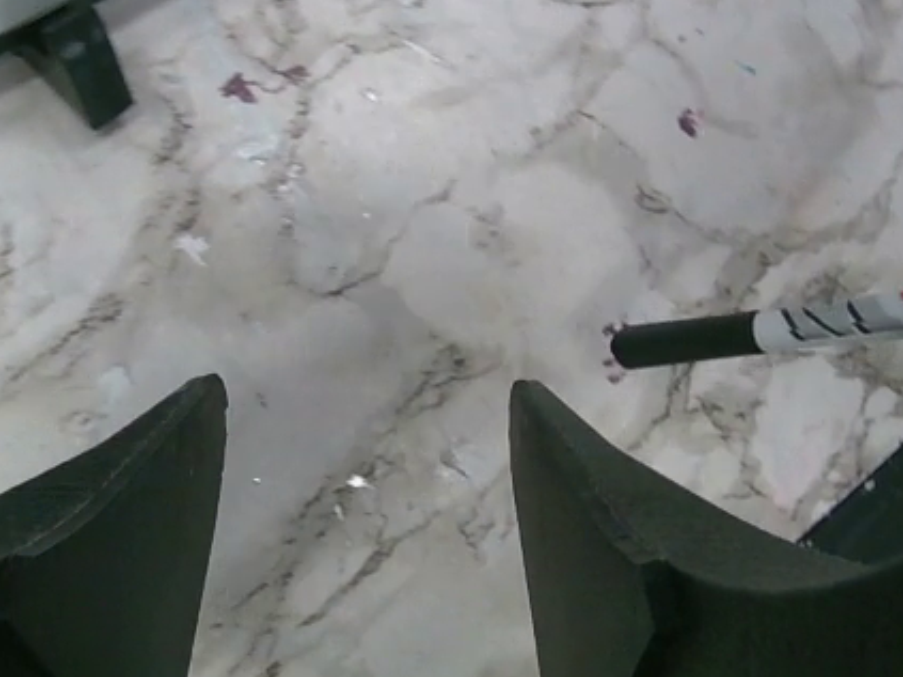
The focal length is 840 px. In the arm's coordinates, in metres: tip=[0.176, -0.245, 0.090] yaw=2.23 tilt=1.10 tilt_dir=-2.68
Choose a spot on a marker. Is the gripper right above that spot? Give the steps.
Marker: at (869, 319)
Going straight down, the gripper lands at: (270, 414)
Error right in the picture: about 0.109 m
Error up in the picture: about 0.018 m
Picture right, in the arm's axes = (cos(yaw), sin(yaw)) = (cos(2.23), sin(2.23)) = (-0.612, 0.790)
Picture up, in the arm's axes = (-sin(yaw), cos(yaw)) = (-0.790, -0.612)
Move = error right * picture right + error up * picture up = 0.109 * (-0.612, 0.790) + 0.018 * (-0.790, -0.612) = (-0.081, 0.075) m
Target = tip + move = (0.176, -0.245) + (-0.081, 0.075) = (0.095, -0.170) m
Distance to move = sqrt((-0.081)^2 + 0.075^2) = 0.110 m
Lined up (within 0.02 m)? 0.110 >= 0.02, so no
